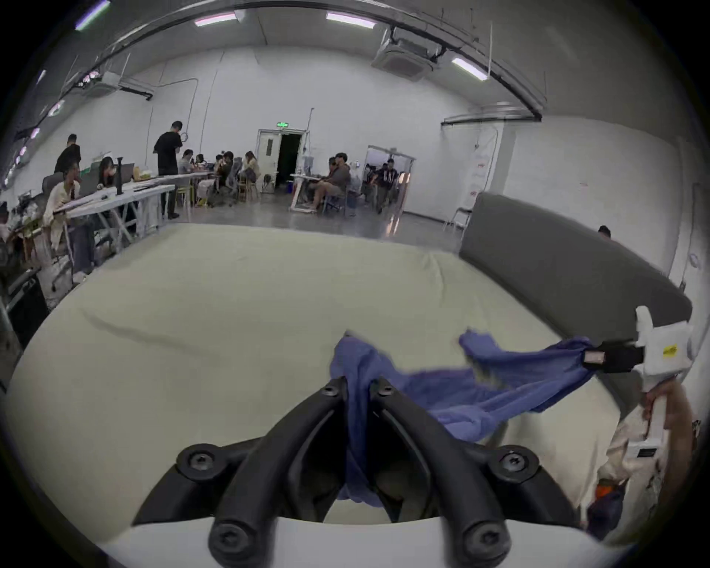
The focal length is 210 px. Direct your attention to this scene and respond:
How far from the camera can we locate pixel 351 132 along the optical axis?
553.7 cm

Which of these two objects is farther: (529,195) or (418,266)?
(529,195)

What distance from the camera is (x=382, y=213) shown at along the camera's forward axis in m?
6.280

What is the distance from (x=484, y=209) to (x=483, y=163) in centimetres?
743.8

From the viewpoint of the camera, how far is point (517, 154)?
5083 millimetres

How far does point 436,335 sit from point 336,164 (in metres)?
4.218

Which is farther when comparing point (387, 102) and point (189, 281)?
point (387, 102)

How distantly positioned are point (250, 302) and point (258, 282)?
0.109m

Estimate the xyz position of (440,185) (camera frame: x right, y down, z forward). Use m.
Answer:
(3.219, -3.750, 6.953)

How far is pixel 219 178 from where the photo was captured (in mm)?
3311

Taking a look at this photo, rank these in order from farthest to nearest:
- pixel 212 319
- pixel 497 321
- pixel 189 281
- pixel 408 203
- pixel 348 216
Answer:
pixel 408 203, pixel 348 216, pixel 497 321, pixel 189 281, pixel 212 319

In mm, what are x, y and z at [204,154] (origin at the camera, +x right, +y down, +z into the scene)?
(-4812, -4164, 4737)

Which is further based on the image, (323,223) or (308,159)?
(308,159)

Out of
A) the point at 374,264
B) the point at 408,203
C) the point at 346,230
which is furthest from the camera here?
the point at 408,203

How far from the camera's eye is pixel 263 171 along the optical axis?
561.8cm

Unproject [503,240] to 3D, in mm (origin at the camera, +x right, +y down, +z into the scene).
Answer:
(859, -259, 1015)

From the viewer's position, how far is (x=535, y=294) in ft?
2.603

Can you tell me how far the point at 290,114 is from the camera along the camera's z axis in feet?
15.944

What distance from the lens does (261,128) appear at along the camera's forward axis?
4.877 m

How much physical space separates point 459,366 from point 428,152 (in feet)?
26.029

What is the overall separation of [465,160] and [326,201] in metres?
6.170

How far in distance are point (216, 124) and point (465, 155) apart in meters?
8.833

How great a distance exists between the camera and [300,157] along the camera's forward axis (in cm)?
563.5
